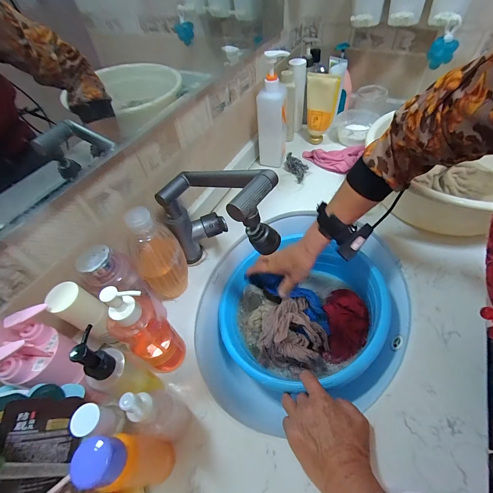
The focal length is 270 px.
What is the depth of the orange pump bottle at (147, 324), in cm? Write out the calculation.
Opposite edges: (108, 286), (173, 371)
Actual span ≈ 14.2 cm
Span in the image = sqrt((173 - 108)^2 + (371 - 286)^2) = 107 px
Depth = focal length * actual span / span in the image = 270 * 14.2 / 107 = 35.8 cm
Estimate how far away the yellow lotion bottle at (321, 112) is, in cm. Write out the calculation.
Opposite edges: (322, 73), (320, 143)
Actual span ≈ 18.4 cm
Span in the image = sqrt((322 - 320)^2 + (143 - 73)^2) = 70 px
Depth = focal length * actual span / span in the image = 270 * 18.4 / 70 = 71.0 cm
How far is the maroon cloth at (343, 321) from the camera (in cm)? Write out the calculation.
Opposite edges: (344, 288), (347, 360)
Actual span ≈ 14.2 cm
Span in the image = sqrt((347 - 344)^2 + (360 - 288)^2) = 72 px
Depth = focal length * actual span / span in the image = 270 * 14.2 / 72 = 53.2 cm
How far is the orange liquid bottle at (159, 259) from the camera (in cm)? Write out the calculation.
Opposite edges: (135, 207), (177, 298)
Actual span ≈ 16.1 cm
Span in the image = sqrt((177 - 135)^2 + (298 - 207)^2) = 100 px
Depth = focal length * actual span / span in the image = 270 * 16.1 / 100 = 43.5 cm
